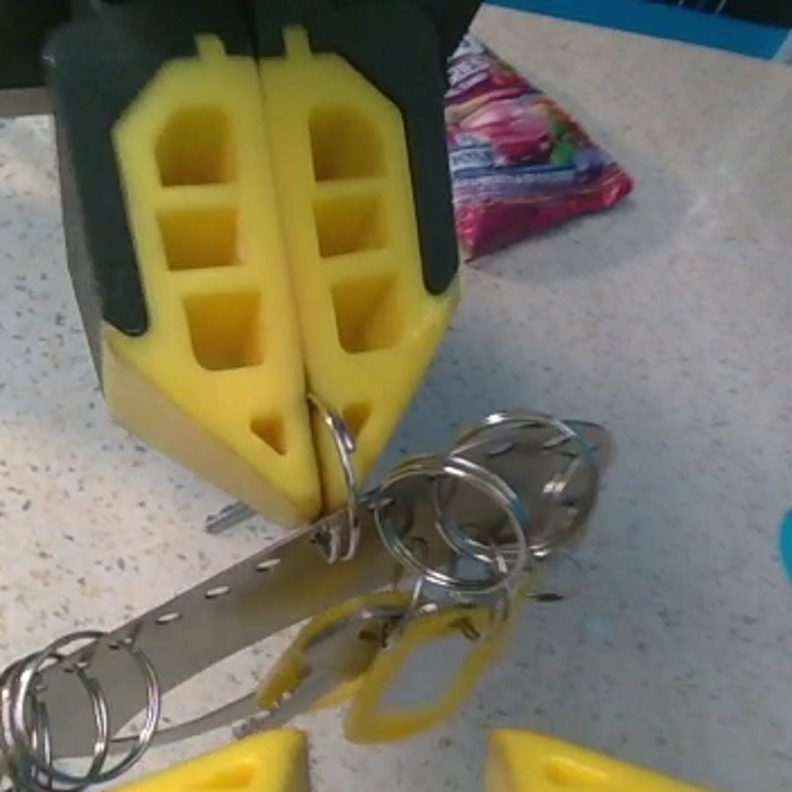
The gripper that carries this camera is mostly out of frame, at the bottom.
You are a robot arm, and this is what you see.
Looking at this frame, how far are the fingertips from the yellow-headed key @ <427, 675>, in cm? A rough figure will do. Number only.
5

